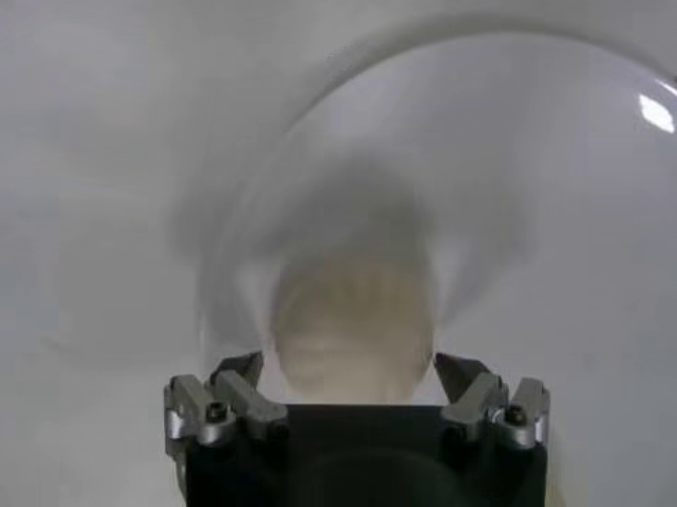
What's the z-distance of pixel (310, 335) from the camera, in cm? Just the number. 25.9
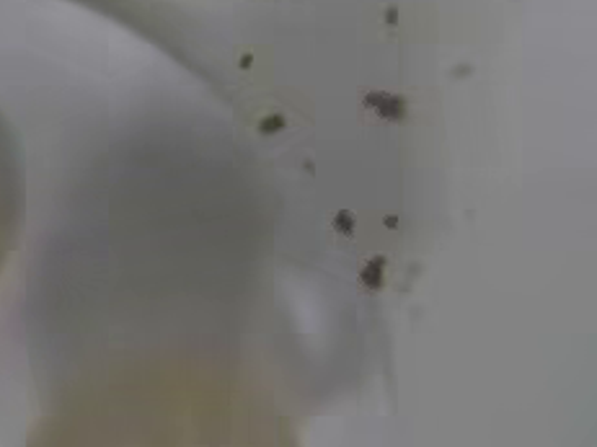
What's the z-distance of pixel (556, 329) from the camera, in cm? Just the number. 31.3
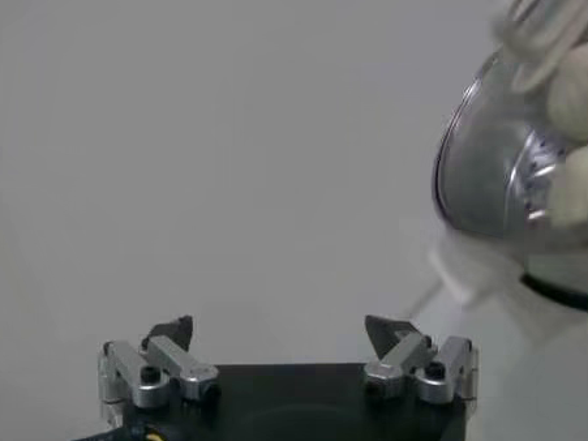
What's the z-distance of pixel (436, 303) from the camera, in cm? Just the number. 67.6
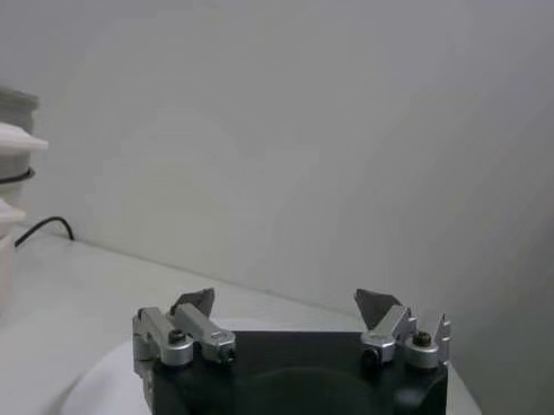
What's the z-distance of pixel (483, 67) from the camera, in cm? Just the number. 50.8
